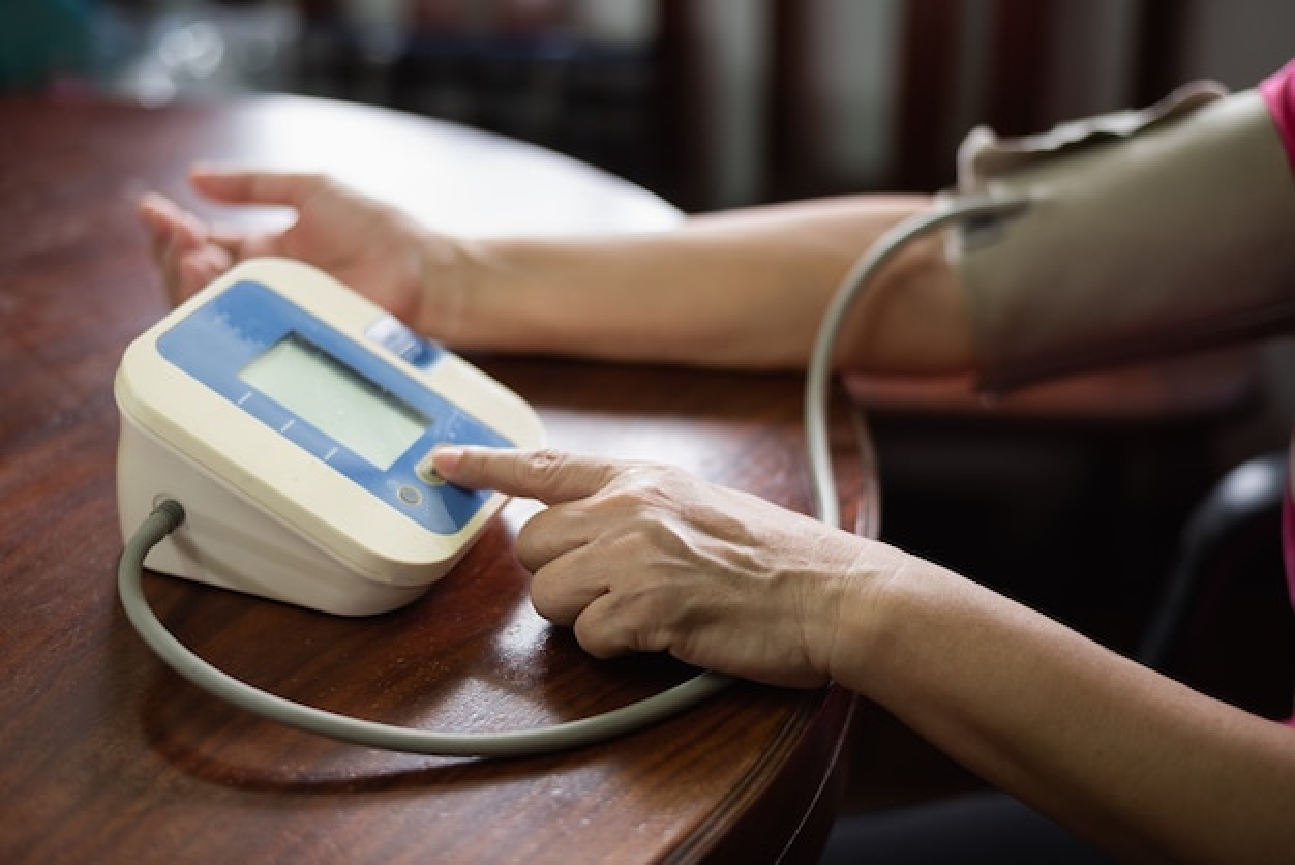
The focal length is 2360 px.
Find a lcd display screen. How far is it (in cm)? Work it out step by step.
Pixel: (336, 400)
Edges: (259, 356), (412, 443)
Span in the image = sqrt((412 - 259)**2 + (443 - 356)**2) = 176 px
Physical span ~ 6.2 cm
Distance from the camera = focal length * physical span / span in the image = 2360 * 6.2 / 176 = 83.1 cm
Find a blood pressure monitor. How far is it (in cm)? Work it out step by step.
Pixel: (307, 441)
Edges: (116, 379), (501, 503)
Span in the image = sqrt((501 - 116)**2 + (503 - 379)**2) = 404 px
Physical span ~ 13.6 cm
Distance from the camera = focal length * physical span / span in the image = 2360 * 13.6 / 404 = 79.4 cm
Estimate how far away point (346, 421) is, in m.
0.821
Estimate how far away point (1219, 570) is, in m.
1.027
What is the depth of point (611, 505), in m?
0.780
